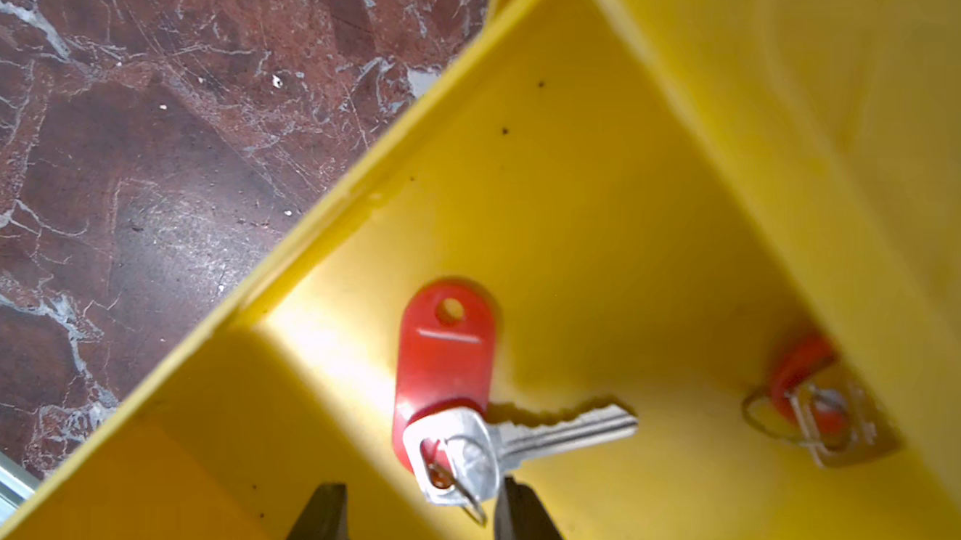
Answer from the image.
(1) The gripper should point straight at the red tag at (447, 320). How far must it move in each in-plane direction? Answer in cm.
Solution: Right by 0.6 cm, up by 1.9 cm
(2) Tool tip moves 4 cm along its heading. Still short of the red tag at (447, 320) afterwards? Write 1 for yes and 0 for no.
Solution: 0
